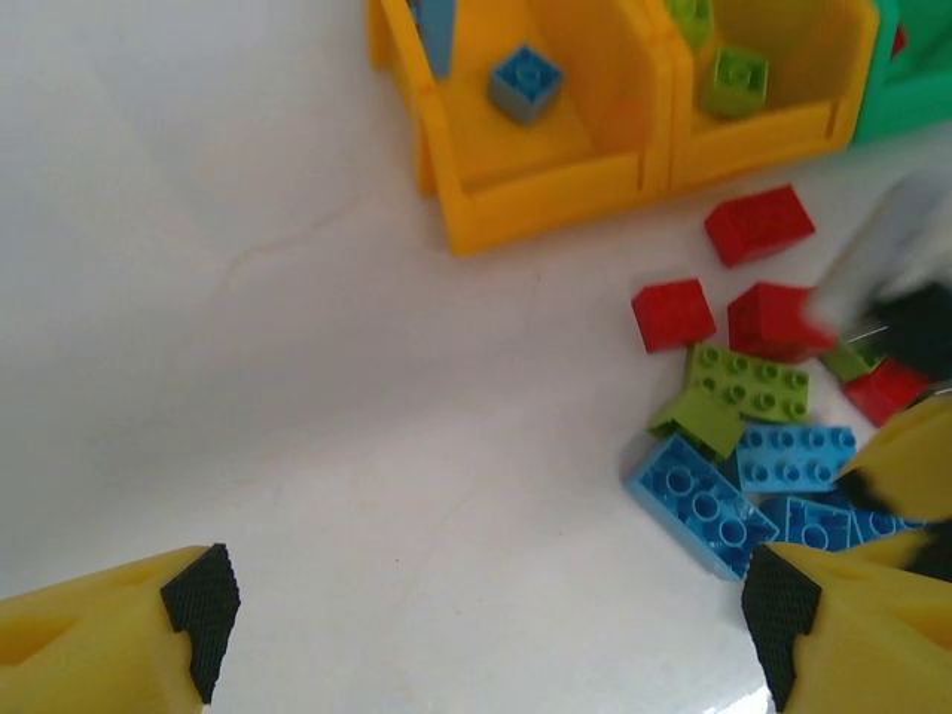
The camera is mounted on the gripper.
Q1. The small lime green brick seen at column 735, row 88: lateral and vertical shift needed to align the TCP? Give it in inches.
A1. 5.9 right / 2.6 up

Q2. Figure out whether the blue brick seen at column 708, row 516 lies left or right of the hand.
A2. right

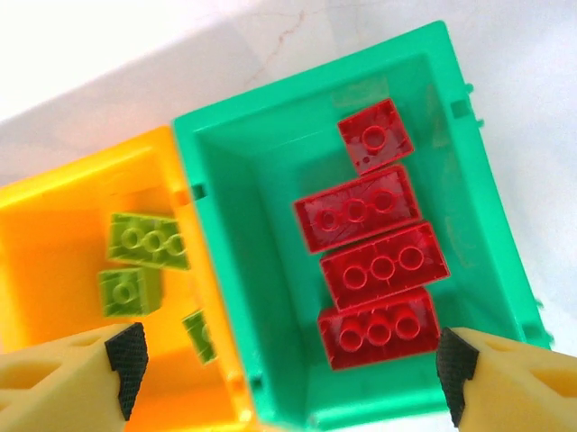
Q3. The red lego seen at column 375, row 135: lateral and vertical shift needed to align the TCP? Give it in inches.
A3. 1.8 right / 1.0 up

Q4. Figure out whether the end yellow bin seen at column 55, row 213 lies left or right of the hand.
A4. left

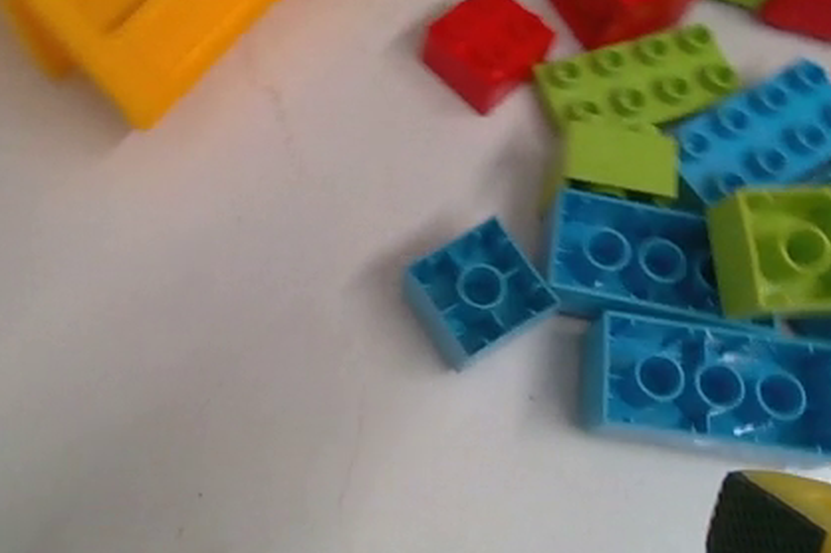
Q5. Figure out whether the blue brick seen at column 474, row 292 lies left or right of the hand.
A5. right

